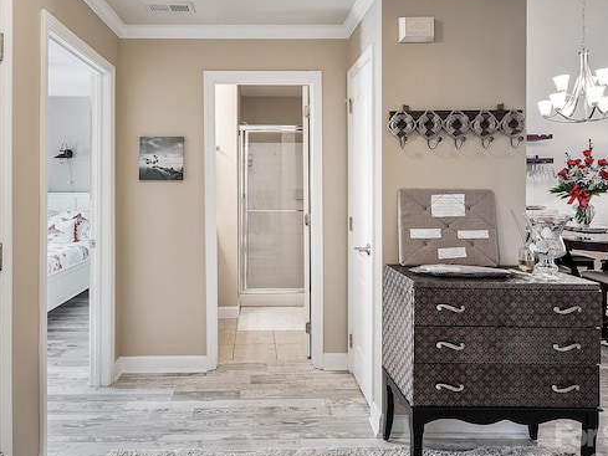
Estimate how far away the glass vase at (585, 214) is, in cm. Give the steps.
Edges: (588, 202), (588, 227)
True span ≈ 24.9 cm
Span in the image = 227 - 202 = 25 px
Focal length ≈ 490 px
Depth = focal length * true span / span in the image = 490 * 24.9 / 25 = 488.0 cm
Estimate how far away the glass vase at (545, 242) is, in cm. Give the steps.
Edges: (547, 214), (547, 278)
True span ≈ 30.5 cm
Span in the image = 278 - 214 = 64 px
Depth = focal length * true span / span in the image = 490 * 30.5 / 64 = 233.5 cm
